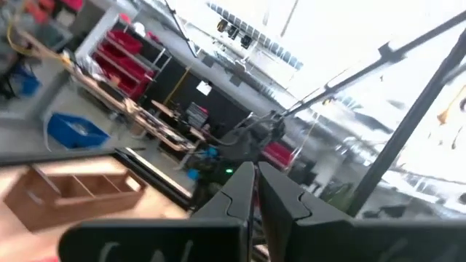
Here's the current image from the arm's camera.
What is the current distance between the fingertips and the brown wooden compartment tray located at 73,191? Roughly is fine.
about 44 centimetres
